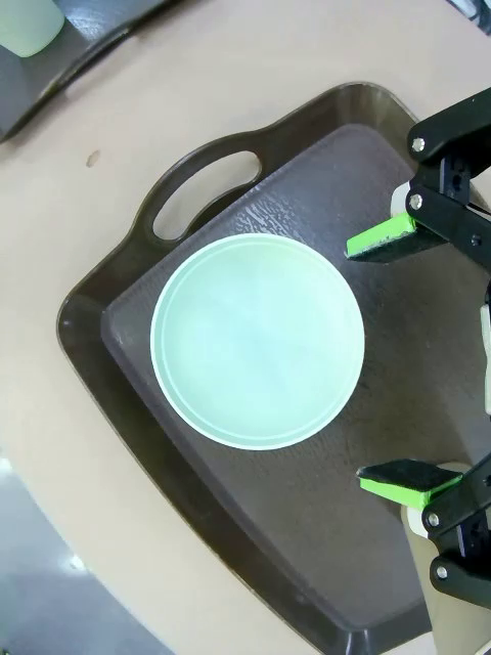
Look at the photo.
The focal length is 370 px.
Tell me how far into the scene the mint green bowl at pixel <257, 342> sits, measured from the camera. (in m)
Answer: 0.199 metres.
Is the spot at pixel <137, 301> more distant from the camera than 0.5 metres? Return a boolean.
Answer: False
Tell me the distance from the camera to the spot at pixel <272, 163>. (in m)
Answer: 0.232 metres.
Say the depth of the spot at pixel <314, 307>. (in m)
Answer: 0.191 metres.
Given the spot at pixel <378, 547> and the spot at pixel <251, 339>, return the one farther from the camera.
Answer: The spot at pixel <378, 547>.
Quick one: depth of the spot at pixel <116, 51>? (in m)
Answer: 0.250 metres.
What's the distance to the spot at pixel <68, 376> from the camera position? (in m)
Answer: 0.271 metres.
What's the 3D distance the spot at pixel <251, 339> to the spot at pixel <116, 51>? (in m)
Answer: 0.292 metres.
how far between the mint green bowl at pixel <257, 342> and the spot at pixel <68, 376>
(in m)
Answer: 0.170 metres.
